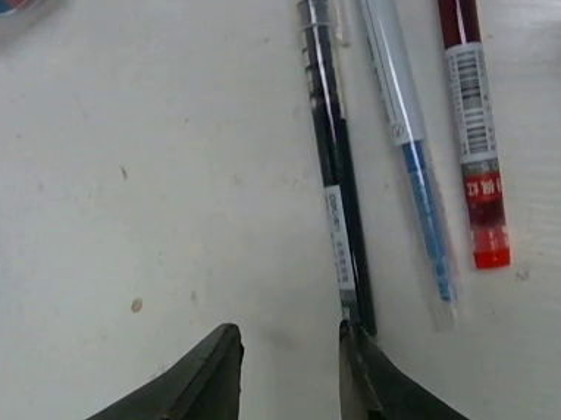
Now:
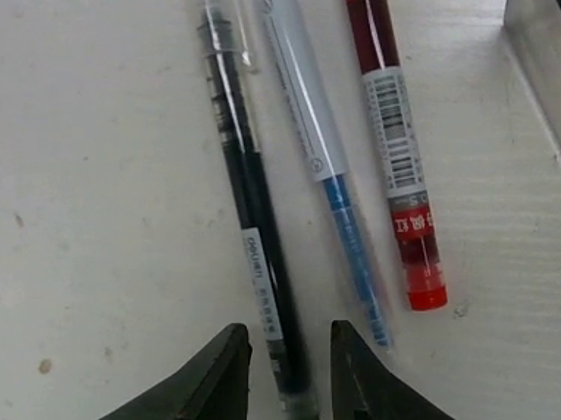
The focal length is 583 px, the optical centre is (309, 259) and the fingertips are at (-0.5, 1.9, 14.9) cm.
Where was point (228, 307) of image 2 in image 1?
[306, 257]
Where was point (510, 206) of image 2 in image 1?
out of view
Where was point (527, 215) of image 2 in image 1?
out of view
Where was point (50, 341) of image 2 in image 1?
[142, 283]
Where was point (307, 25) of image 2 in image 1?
[397, 3]
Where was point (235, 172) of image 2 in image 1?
[322, 134]
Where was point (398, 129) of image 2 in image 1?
[475, 100]
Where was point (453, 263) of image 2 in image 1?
[518, 228]
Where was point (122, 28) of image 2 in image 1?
[229, 3]
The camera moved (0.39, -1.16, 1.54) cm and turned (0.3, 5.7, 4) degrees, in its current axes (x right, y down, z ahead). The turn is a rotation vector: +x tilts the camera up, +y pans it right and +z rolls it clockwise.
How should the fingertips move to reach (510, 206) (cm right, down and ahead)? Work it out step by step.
Match in image 1: out of view, so can't triangulate
Estimated depth ~ 13.8 cm
Right of the camera = (x - centre x) * depth / focal length = (510 - 309) * 13.8 / 583 = 4.8 cm
Down from the camera = (y - centre y) * depth / focal length = (206 - 259) * 13.8 / 583 = -1.3 cm
From the fingertips = (right, down, depth) - fingertips = (4.8, -1.3, 13.8) - (-0.5, 1.9, 14.9) = (5.3, -3.2, -1.1) cm
Between the fingers? no
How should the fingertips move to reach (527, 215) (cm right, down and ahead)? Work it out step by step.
Match in image 1: out of view, so can't triangulate
Estimated depth ~ 13.7 cm
Right of the camera = (x - centre x) * depth / focal length = (527 - 309) * 13.7 / 583 = 5.1 cm
Down from the camera = (y - centre y) * depth / focal length = (215 - 259) * 13.7 / 583 = -1.0 cm
From the fingertips = (right, down, depth) - fingertips = (5.1, -1.0, 13.7) - (-0.5, 1.9, 14.9) = (5.6, -2.9, -1.2) cm
Between the fingers? no
